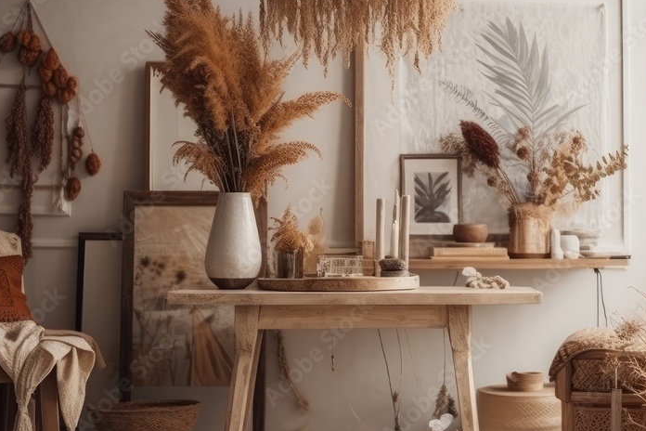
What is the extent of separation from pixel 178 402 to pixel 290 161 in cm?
132

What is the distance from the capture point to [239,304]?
12.1ft

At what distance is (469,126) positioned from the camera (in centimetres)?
442

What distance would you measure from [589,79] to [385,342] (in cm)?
170

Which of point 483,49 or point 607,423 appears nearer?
point 607,423

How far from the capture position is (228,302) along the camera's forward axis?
368 cm

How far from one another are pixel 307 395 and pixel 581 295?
1492mm

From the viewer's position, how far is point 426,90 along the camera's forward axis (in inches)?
179

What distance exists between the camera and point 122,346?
4.49m

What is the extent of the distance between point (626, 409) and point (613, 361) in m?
0.20

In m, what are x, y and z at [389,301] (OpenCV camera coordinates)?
(0.27, 0.35, 3.58)

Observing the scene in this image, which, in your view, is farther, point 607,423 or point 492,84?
point 492,84

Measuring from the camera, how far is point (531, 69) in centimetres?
452

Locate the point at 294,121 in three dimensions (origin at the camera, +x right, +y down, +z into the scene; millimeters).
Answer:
(-135, -451, 4296)

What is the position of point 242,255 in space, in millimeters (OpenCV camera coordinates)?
(-352, 178, 3948)

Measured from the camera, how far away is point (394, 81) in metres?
4.59

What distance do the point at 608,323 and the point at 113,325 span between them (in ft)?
8.28

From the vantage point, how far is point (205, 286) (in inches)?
177

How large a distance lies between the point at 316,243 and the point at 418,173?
706mm

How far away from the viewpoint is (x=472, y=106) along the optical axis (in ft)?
14.9

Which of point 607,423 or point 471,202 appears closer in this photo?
point 607,423
